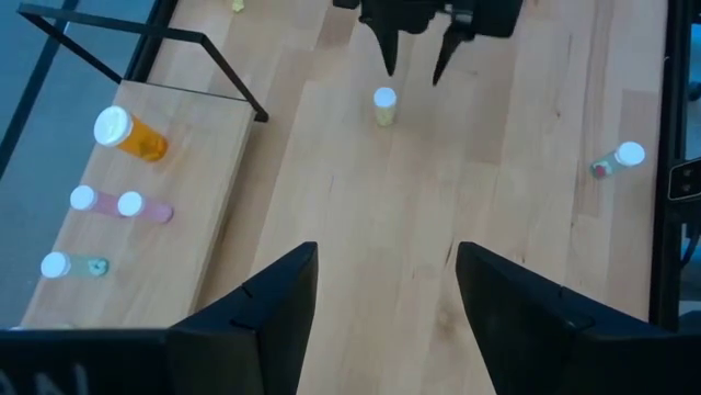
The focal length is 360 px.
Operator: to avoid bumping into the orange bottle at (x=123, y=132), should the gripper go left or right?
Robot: Right
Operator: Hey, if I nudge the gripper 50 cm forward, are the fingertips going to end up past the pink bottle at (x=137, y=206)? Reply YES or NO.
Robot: YES
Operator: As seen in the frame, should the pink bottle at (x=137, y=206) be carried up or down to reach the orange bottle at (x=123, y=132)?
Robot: Up
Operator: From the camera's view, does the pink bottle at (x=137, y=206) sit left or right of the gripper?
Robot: Left
